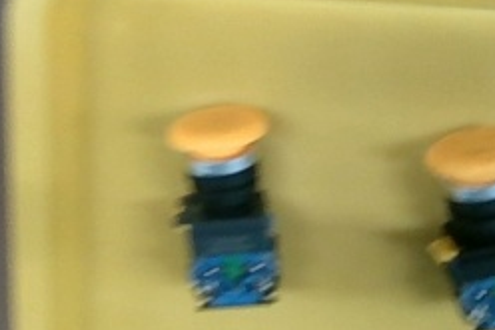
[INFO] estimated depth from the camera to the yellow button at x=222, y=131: 29.9 centimeters
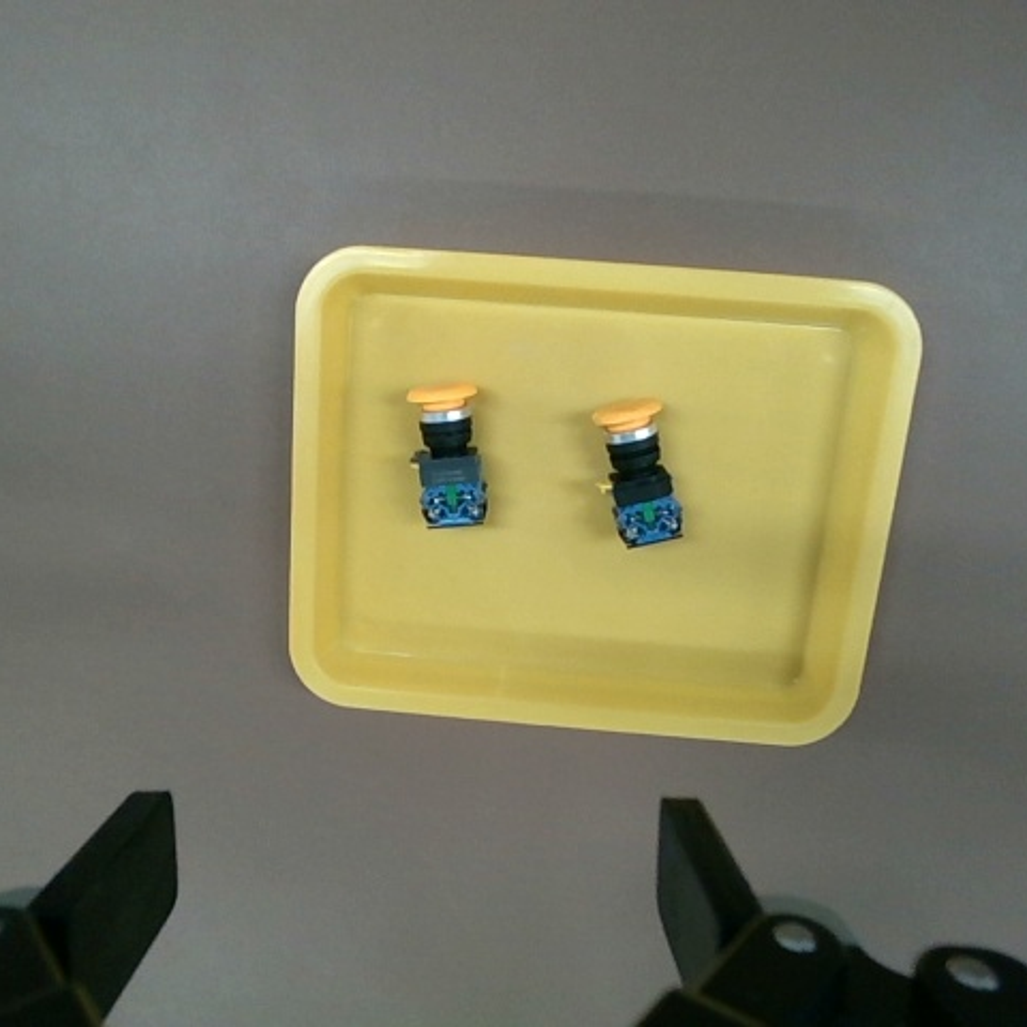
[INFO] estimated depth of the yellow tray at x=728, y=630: 50.0 centimeters
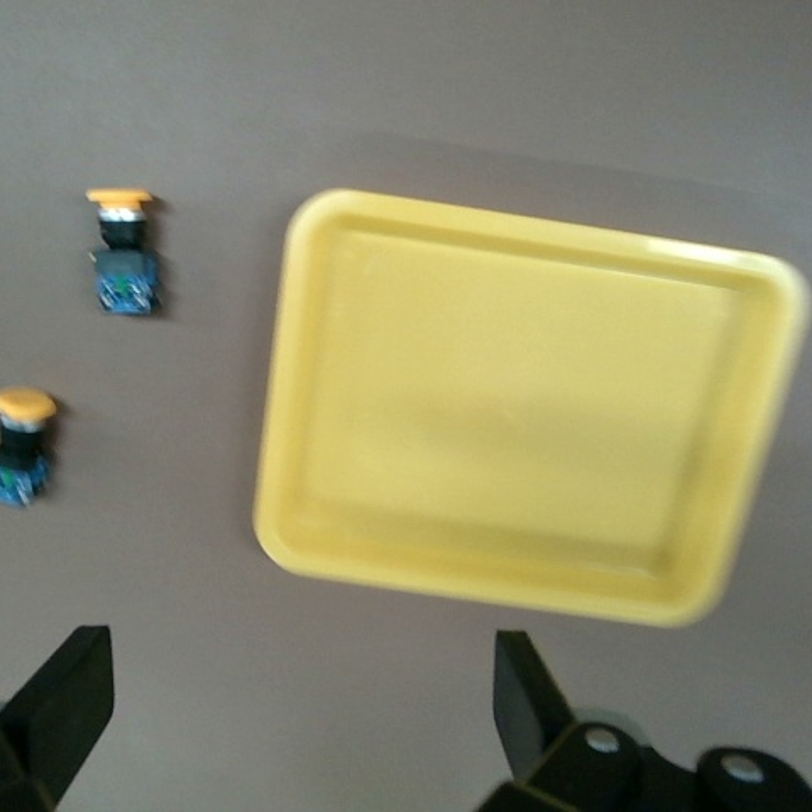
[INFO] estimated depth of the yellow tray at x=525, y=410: 46.3 centimeters
